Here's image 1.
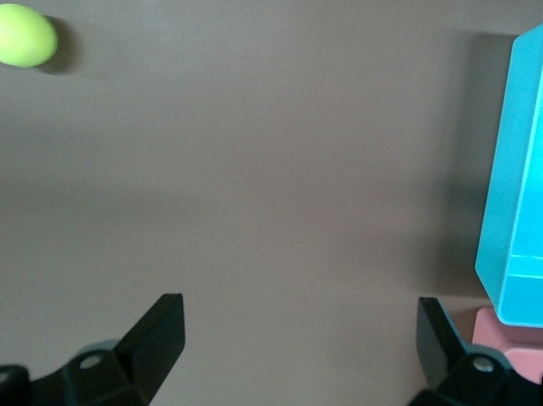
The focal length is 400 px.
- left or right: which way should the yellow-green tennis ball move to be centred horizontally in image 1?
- right
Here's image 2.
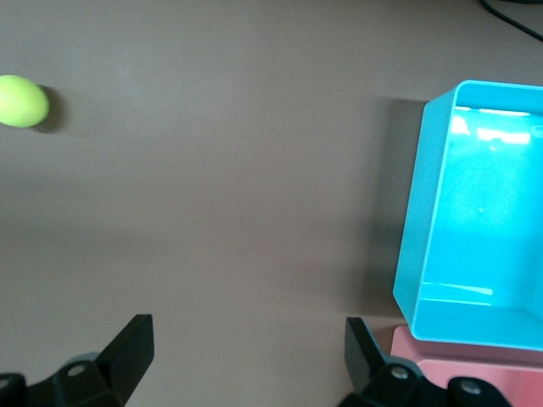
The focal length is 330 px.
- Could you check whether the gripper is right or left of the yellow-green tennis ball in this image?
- right
